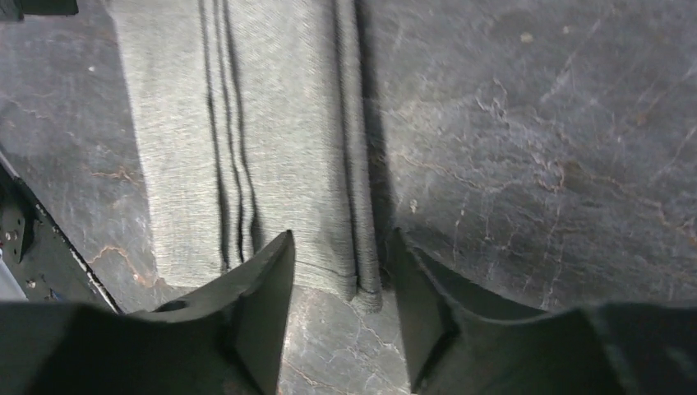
Measured left/right from the fingertips, the cloth at (242, 66) sits 5.1 centimeters to the left.
Along the camera's viewing axis, the cloth at (242, 66) is 18.0 centimeters out.
